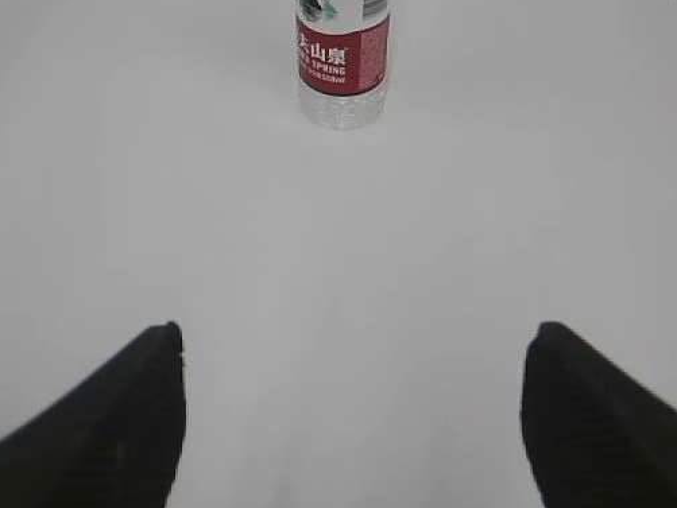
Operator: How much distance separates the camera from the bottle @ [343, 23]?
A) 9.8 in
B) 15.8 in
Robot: B
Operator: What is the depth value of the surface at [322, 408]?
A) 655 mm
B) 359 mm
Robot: B
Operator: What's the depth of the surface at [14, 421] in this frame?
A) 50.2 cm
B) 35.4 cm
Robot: B
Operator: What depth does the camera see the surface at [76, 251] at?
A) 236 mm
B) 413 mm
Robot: B
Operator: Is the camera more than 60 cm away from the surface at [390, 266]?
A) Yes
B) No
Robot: B
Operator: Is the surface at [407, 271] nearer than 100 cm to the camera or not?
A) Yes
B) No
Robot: A
